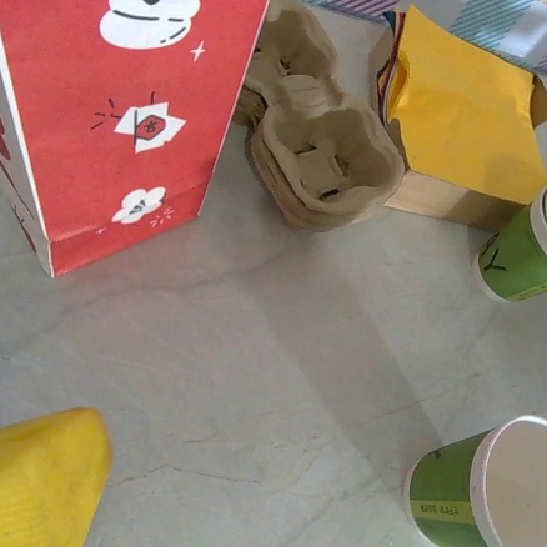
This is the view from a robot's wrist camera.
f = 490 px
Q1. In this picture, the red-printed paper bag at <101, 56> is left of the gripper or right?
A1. left

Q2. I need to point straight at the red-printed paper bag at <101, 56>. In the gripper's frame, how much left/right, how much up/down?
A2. left: 9.9 cm, then up: 5.6 cm

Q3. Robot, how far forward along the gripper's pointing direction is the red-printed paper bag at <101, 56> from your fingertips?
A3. approx. 14.1 cm

